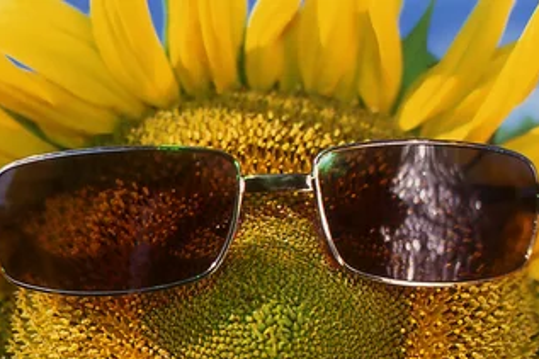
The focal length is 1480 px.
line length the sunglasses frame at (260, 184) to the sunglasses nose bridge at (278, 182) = 0.4 centimetres
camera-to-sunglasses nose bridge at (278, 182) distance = 34.9 centimetres
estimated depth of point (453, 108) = 37.3 centimetres
